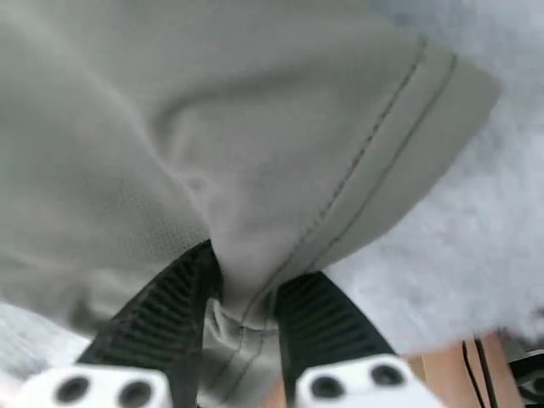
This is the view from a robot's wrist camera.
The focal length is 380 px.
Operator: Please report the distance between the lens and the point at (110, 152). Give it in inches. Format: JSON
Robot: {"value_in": 4.6}
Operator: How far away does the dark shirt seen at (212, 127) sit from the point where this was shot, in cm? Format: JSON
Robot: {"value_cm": 9.4}
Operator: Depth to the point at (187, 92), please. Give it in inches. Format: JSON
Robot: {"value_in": 3.6}
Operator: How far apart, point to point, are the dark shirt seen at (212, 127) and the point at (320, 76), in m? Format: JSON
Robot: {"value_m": 0.028}
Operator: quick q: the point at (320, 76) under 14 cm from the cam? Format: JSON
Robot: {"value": true}
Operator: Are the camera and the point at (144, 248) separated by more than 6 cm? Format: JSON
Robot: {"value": true}
